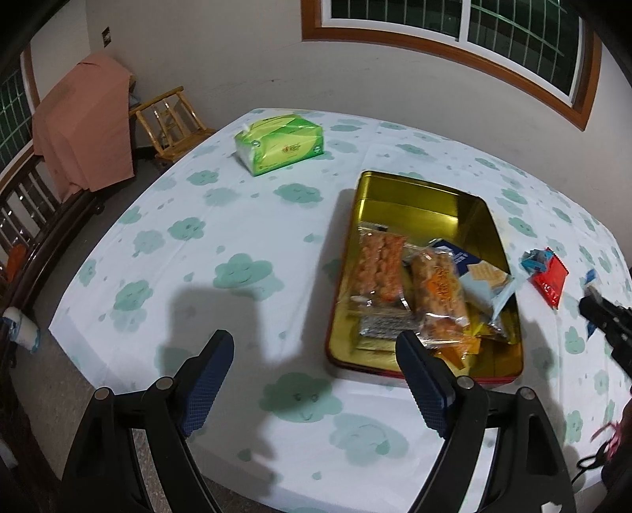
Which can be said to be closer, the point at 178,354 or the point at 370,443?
the point at 370,443

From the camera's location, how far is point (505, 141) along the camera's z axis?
0.82 m

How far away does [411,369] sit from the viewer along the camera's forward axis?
88 mm

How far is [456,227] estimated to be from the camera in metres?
0.29

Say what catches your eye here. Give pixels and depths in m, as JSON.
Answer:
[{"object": "tabletop", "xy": [245, 220], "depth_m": 0.304}]

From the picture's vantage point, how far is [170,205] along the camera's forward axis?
1.102 feet

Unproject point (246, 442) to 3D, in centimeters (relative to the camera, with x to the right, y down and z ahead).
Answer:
(-5.7, 14.4, 15.8)

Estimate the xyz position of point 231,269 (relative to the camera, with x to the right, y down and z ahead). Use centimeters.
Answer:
(-9.3, 0.2, 26.0)

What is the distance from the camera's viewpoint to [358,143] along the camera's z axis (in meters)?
0.43

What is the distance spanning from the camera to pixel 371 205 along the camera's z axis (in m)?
0.31

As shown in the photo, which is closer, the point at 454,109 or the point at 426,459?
the point at 426,459

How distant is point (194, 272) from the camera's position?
0.26 m

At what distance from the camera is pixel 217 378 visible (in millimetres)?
87

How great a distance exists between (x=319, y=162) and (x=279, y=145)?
76 mm

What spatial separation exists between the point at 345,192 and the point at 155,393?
32.6cm

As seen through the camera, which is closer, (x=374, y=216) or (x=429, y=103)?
(x=374, y=216)

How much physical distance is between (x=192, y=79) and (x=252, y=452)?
1833mm

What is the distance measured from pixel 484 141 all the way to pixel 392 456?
1337 millimetres
